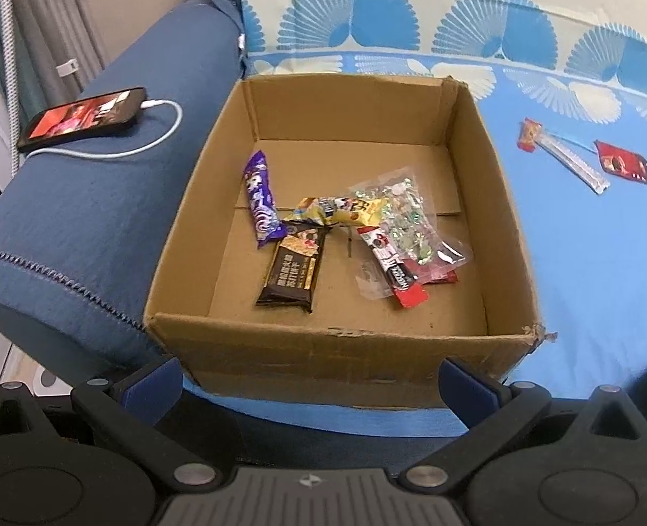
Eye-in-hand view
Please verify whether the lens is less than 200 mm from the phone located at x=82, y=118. no
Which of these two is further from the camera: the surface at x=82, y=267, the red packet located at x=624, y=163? the red packet located at x=624, y=163
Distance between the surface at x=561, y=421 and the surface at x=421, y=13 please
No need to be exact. 760 mm
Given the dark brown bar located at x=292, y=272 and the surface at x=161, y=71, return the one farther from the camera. the surface at x=161, y=71
